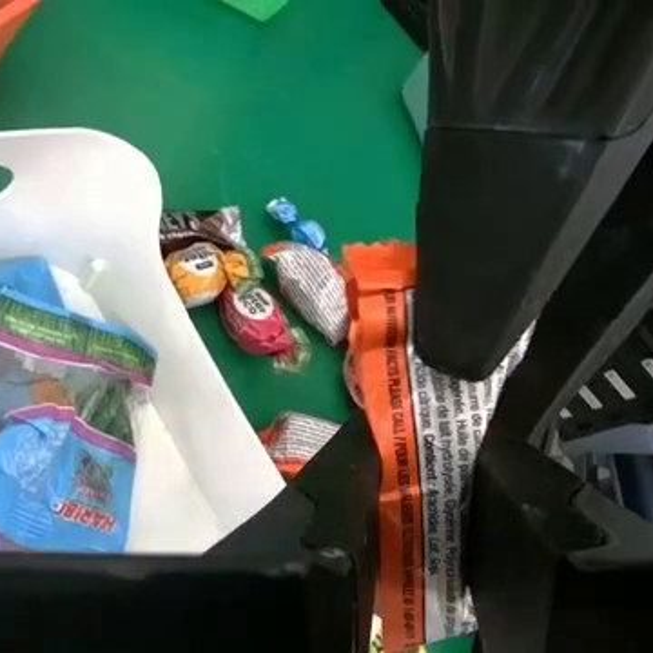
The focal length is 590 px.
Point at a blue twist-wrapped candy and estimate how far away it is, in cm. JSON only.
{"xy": [307, 233], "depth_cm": 33.9}
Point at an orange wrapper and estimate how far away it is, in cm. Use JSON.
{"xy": [428, 409], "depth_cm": 8.6}
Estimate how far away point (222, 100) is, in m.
0.363
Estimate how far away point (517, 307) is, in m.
0.079
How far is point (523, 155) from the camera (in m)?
0.078
